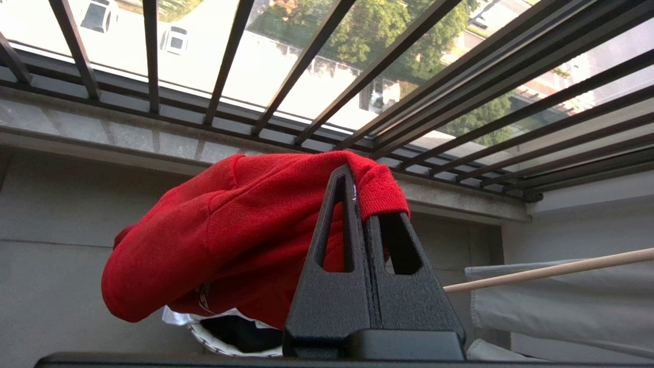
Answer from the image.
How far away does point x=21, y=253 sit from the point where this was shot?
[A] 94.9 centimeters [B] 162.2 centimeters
A
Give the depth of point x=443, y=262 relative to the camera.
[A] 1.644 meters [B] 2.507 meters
A
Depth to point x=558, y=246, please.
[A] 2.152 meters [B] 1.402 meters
B
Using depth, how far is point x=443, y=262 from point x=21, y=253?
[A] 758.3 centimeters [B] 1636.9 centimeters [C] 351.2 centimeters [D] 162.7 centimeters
D
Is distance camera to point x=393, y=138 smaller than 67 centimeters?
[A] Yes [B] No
B
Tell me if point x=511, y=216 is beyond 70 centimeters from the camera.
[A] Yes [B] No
A
